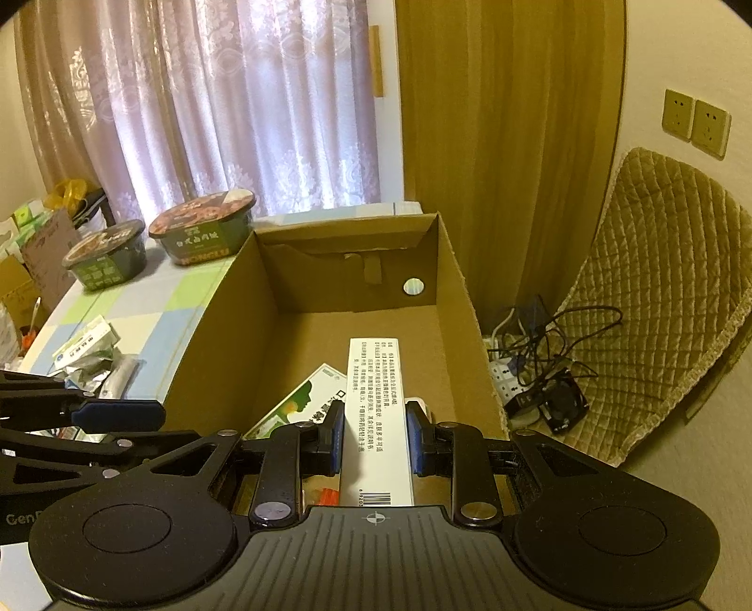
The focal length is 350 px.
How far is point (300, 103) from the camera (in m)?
1.228
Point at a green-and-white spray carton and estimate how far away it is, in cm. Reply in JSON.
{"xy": [301, 404], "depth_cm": 31.8}
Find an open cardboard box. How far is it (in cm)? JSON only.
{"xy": [348, 225], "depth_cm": 37.4}
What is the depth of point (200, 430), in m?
0.244
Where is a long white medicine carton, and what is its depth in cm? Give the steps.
Pixel: (376, 404)
Opposite edges: (345, 422), (405, 422)
Span in pixels = 405 - 345 = 60 px
True span: about 2.1 cm
Depth = focal length * true span / span in pixels = 350 * 2.1 / 60 = 12.2 cm
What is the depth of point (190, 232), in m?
0.528
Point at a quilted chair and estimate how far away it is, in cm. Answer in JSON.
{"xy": [658, 291], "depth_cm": 48.5}
